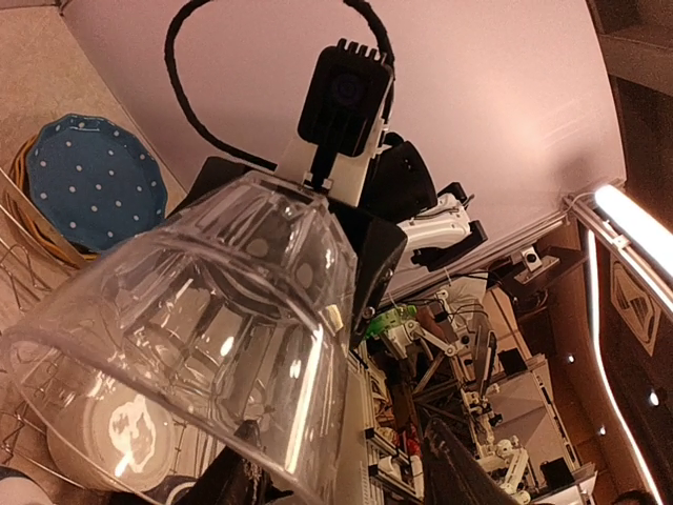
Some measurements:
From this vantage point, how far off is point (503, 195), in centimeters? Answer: About 77.5 cm
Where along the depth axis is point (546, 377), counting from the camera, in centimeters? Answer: About 372.6 cm
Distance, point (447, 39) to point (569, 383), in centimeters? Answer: About 492.6 cm
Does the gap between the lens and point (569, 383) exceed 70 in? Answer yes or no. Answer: Yes
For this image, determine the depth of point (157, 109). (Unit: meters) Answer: About 0.647 m
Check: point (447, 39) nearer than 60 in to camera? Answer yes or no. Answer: Yes
